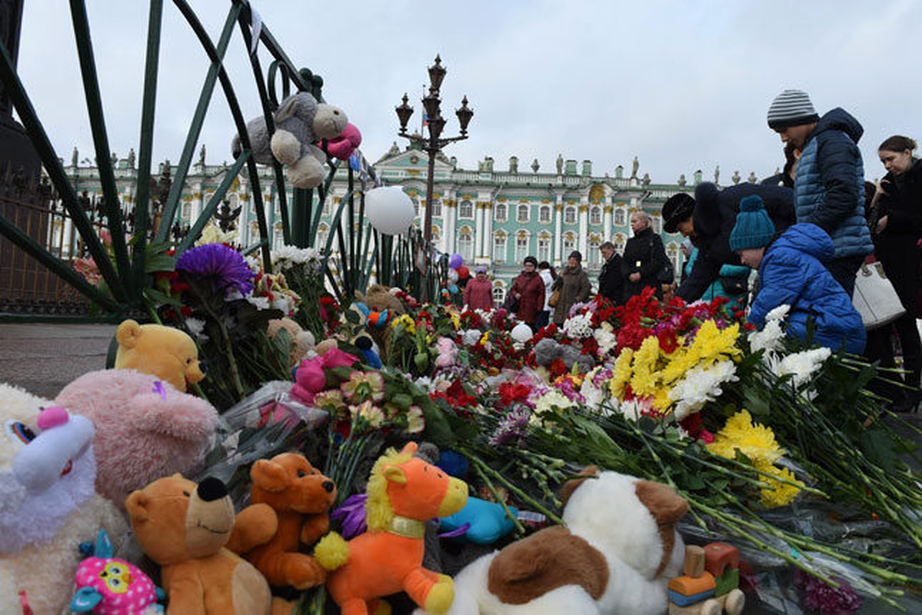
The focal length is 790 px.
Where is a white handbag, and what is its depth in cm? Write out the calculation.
Position in the image: (875, 298)
Edges: (866, 265), (884, 325)
Span in the image = sqrt((884 - 866)**2 + (325 - 265)**2) = 63 px
Actual span ~ 28.0 cm
Depth = focal length * actual span / span in the image = 790 * 28.0 / 63 = 351.1 cm
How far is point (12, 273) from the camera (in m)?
4.474
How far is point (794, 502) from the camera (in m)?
2.059
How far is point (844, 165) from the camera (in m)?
3.295
